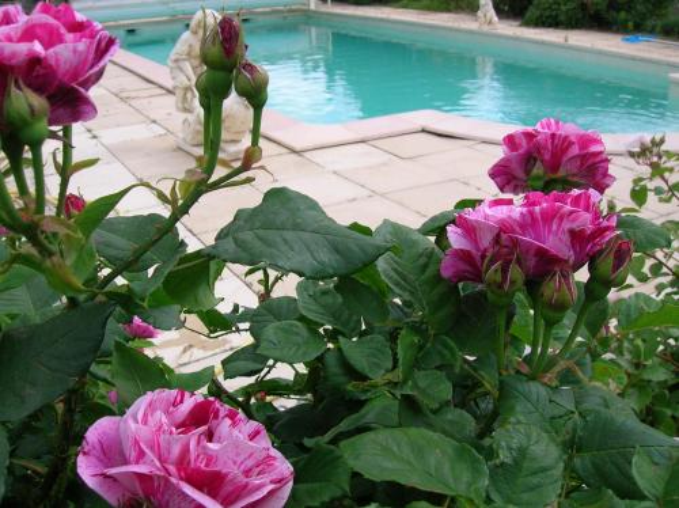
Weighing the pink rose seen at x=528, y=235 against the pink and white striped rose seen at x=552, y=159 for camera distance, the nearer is the pink rose.
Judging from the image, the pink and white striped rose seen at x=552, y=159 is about 0.071 metres long.
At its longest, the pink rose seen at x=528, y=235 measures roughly 0.084 metres.
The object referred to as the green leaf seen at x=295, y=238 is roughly 0.075 metres long.
